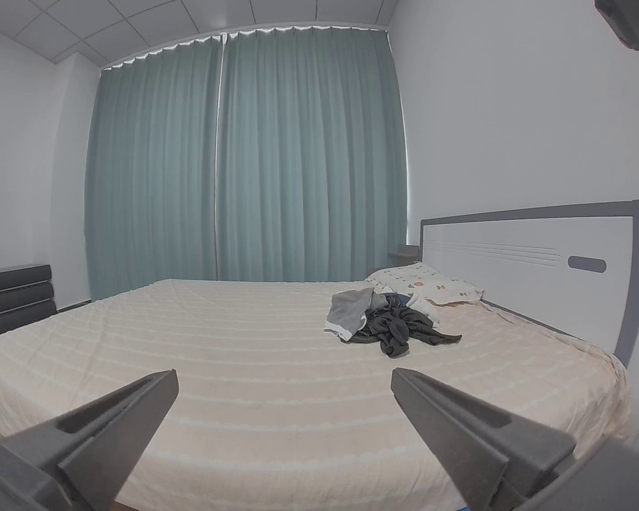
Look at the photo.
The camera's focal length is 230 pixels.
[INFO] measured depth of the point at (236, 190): 191.6 cm
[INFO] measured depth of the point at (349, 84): 191.4 cm
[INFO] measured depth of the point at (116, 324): 66.5 cm
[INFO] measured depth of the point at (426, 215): 172.1 cm
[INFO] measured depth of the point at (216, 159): 187.0 cm
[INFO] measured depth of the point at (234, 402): 40.5 cm
